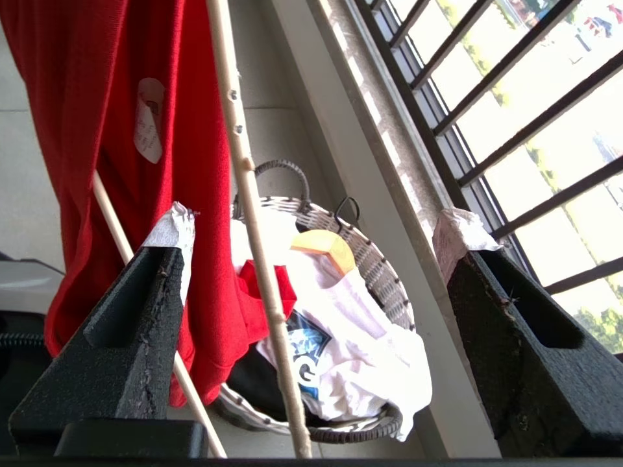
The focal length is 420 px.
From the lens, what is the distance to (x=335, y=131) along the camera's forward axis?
1.112 metres

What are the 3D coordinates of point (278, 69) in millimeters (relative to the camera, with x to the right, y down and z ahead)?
(-107, -519, 1330)

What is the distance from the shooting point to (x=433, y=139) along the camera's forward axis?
0.922 metres

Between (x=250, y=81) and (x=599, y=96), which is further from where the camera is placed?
(x=250, y=81)

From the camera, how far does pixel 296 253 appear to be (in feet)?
2.215

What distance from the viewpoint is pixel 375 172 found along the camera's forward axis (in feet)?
3.218

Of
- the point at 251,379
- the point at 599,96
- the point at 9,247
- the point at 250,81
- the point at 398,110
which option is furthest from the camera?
the point at 250,81

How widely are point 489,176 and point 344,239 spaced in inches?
13.93

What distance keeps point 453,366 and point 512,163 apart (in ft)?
1.329

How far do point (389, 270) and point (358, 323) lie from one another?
113mm

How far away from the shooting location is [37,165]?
0.904 meters

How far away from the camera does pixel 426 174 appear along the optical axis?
0.948 meters

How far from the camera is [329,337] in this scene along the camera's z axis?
620 millimetres

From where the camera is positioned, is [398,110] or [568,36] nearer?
[568,36]

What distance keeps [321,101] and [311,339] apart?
0.749 metres

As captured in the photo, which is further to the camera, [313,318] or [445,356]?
[445,356]

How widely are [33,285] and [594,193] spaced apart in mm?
868

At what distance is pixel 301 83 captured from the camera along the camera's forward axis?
1242 mm

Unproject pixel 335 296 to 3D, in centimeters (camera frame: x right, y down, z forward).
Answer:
(3.8, 10.0, 67.8)

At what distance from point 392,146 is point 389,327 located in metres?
0.457

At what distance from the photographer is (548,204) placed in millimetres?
729

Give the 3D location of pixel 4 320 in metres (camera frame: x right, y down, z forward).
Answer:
(-0.418, 0.119, 0.541)

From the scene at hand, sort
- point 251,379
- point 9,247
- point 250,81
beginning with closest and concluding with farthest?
1. point 251,379
2. point 9,247
3. point 250,81
